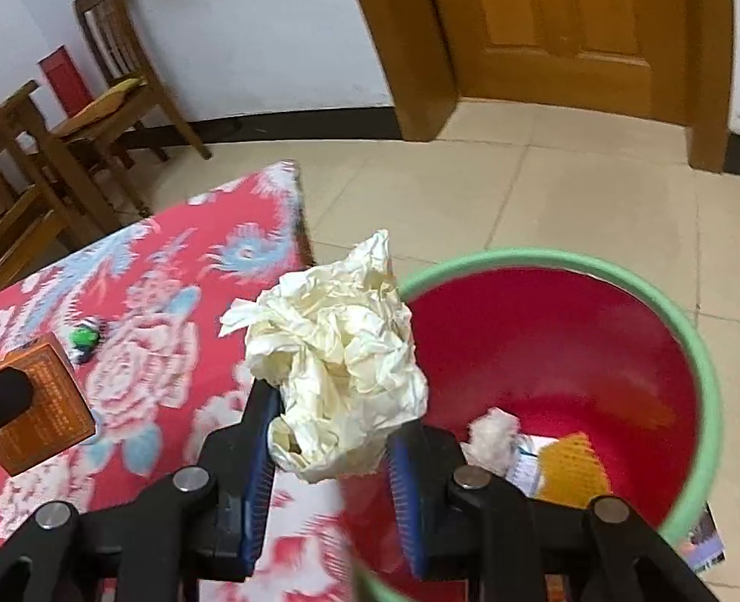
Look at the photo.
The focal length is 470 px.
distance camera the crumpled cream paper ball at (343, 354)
Maybe 11.3 centimetres.
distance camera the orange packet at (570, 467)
Maybe 40.3 centimetres.
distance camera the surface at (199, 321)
Maybe 33.2 centimetres.
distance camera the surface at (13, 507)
Maybe 25.7 centimetres.
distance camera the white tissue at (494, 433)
Maybe 42.4 centimetres.
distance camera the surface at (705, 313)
Maybe 75.3 centimetres.
